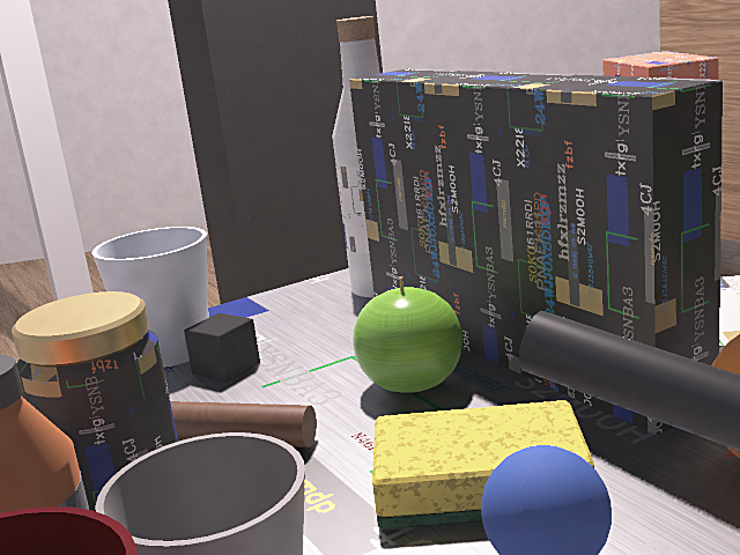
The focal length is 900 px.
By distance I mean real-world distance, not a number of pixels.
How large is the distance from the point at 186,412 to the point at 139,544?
0.23m

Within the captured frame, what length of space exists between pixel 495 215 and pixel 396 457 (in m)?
0.19

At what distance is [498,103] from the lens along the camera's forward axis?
21.41 inches

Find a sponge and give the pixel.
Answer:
(458,457)

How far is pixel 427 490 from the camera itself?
1.437ft

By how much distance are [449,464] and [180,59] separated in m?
1.51

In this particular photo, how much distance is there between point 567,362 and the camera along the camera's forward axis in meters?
0.29

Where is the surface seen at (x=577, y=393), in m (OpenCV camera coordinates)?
(0.127, 0.071, 0.551)

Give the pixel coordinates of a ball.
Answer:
(546, 504)

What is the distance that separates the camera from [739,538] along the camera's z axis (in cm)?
40.9

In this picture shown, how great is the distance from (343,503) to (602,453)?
0.14m

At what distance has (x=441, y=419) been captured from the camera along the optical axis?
19.33 inches

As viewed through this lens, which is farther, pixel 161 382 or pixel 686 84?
pixel 686 84

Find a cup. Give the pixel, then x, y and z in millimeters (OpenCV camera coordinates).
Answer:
(161, 280), at (-151, 2, 648)

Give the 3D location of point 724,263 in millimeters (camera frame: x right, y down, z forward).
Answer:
(300, -12, 759)

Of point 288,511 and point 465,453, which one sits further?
point 465,453

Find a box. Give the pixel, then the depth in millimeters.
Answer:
(548,205), 529 millimeters

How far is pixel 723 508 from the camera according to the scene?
43.2cm

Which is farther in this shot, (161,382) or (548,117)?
(548,117)

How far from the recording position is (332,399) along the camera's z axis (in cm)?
59.3

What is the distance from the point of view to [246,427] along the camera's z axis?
1.740ft
